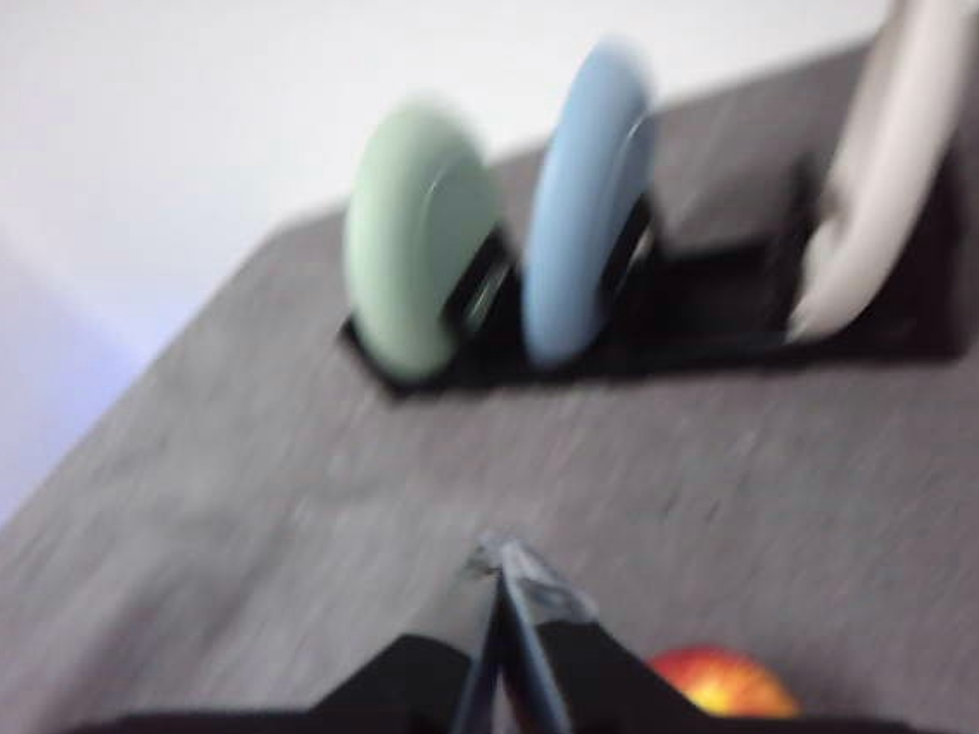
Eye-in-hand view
The separation between the fingertips and the apple at column 722, row 677 measures 176 mm.
